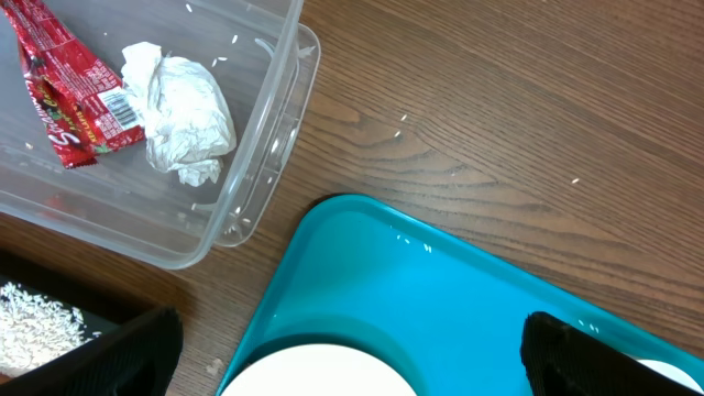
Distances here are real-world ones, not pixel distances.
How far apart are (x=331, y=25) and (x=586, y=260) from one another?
303 mm

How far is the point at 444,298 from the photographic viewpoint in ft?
1.014

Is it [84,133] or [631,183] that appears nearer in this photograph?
[84,133]

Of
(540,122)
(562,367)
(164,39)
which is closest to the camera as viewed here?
(562,367)

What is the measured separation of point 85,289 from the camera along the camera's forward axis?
300mm

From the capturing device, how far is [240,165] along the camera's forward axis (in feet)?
0.642

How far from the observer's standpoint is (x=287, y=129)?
0.976 feet

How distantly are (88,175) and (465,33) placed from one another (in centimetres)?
33.7

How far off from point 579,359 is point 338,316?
249mm

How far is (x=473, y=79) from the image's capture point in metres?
0.307

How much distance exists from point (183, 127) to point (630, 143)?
0.373 metres

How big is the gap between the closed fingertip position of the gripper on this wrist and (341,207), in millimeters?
207

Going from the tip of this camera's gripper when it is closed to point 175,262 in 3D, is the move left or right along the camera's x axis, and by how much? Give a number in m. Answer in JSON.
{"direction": "left", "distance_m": 0.098}

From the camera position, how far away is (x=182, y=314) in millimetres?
303

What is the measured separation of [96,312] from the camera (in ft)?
0.957

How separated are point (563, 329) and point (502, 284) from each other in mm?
249

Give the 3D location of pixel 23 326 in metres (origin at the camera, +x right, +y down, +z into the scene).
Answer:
(-0.270, 0.104, 0.290)

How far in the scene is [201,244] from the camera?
20.0cm

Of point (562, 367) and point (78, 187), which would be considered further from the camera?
point (78, 187)

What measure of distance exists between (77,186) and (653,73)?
504 mm

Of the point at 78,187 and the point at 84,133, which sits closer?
the point at 84,133

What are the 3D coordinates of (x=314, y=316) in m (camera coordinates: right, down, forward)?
(-0.034, 0.100, 0.305)

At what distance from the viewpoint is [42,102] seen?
0.246 metres

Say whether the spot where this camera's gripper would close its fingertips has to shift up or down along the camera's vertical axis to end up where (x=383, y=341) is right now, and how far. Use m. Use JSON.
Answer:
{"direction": "down", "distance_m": 0.089}

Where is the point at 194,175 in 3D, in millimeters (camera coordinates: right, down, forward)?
(-121, -18, 269)

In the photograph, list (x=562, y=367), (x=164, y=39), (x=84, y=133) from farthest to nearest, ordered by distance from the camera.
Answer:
(x=164, y=39)
(x=84, y=133)
(x=562, y=367)

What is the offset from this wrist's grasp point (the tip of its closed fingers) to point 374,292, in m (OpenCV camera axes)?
(0.019, 0.046, 0.211)
